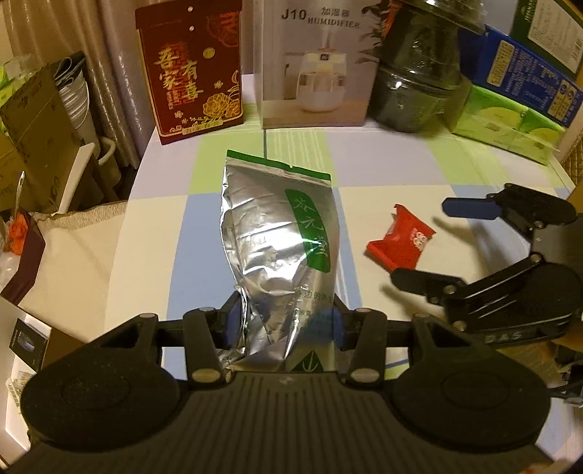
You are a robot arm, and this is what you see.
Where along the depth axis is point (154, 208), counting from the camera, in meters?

0.236 metres from the camera.

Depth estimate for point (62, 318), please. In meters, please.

0.408 metres from the camera.

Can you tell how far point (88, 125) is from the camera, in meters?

The camera is 0.881 metres from point (88, 125).

